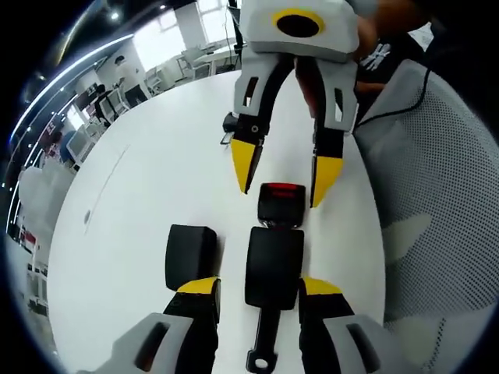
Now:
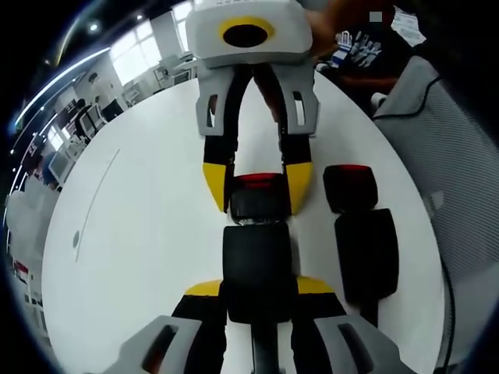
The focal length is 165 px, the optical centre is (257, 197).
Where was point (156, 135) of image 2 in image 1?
[158, 134]
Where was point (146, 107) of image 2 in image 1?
[158, 103]
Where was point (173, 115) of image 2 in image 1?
[175, 117]
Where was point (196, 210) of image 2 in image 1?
[170, 202]
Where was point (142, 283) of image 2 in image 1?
[127, 249]
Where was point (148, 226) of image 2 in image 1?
[139, 209]
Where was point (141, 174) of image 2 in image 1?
[141, 168]
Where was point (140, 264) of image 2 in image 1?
[129, 236]
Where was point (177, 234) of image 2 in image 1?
[154, 217]
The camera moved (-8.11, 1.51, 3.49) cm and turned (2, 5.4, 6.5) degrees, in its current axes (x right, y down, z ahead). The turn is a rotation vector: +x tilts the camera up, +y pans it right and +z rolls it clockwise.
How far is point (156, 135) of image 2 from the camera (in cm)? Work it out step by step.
Match in image 1: (158, 134)
Lens distortion: too large to triangulate
Estimated depth ≈ 28.2 cm
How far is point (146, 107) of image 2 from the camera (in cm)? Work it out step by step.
Match in image 1: (158, 103)
Lens distortion: too large to triangulate
Estimated depth ≈ 43.6 cm
